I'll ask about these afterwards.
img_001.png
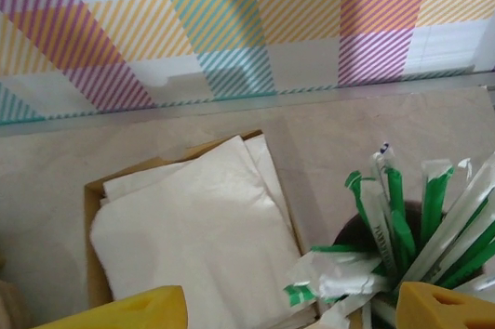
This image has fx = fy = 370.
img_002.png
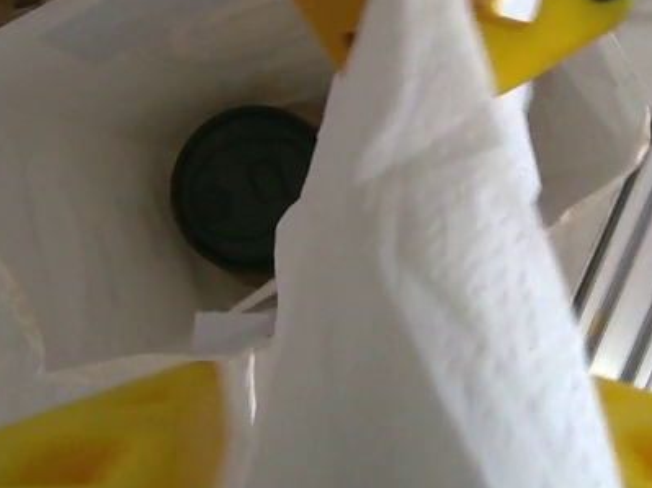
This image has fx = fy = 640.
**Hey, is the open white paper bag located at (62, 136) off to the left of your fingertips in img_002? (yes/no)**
yes

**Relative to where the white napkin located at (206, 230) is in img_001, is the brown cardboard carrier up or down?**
down

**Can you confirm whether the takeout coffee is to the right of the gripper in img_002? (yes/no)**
no

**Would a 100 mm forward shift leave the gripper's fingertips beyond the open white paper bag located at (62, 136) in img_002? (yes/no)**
no

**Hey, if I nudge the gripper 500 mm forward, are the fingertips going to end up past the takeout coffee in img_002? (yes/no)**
yes

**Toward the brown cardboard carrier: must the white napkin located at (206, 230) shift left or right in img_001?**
left

